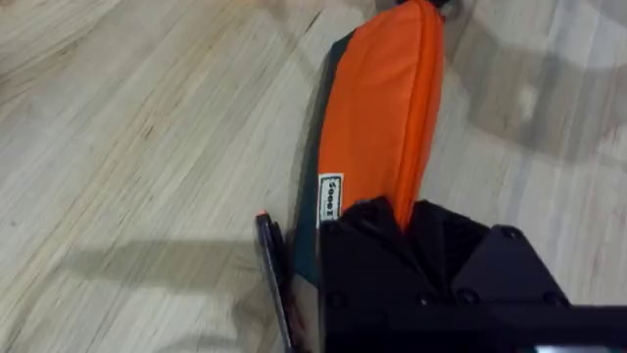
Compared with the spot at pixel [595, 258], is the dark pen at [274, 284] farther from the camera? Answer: No
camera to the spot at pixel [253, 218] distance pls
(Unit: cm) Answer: 26.7
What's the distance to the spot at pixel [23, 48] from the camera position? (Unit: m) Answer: 0.259
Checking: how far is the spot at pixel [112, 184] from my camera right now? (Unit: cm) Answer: 24.9
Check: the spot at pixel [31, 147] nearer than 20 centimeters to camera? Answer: No
